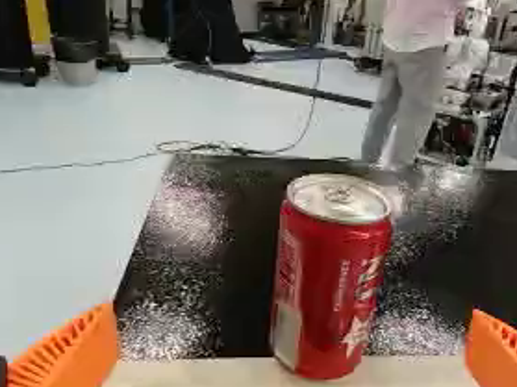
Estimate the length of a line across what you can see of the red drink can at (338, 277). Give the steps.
Real size ≈ 5.7 cm
Edges: (275, 271), (380, 282)
Size in pixels = sqrt((380 - 275)^2 + (282 - 271)^2) = 106 px
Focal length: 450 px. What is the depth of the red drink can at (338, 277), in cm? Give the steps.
Depth = focal length * real size / size in pixels = 450 * 5.7 / 106 = 24.2 cm
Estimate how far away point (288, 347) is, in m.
0.255
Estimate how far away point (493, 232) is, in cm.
44.9
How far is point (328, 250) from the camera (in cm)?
22.3
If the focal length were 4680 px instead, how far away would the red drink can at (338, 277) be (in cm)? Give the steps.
Depth = focal length * real size / size in pixels = 4680 * 5.7 / 106 = 251.7 cm
